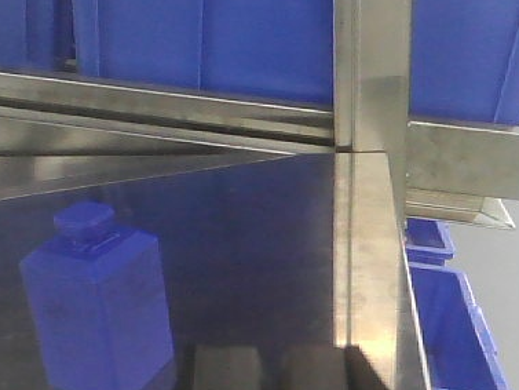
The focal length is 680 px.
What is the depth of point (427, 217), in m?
0.711
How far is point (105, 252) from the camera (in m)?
0.301
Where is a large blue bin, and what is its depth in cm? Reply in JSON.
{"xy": [459, 378], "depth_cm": 114.8}
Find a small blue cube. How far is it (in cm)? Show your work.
Pixel: (95, 279)
Endpoints: (34, 315), (164, 293)
Apparent size = √((164 - 34)² + (315 - 293)²) = 132 px
True size ≈ 5.9 cm
Distance = focal length × true size / apparent size = 680 × 5.9 / 132 = 30.4 cm
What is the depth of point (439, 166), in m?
0.653
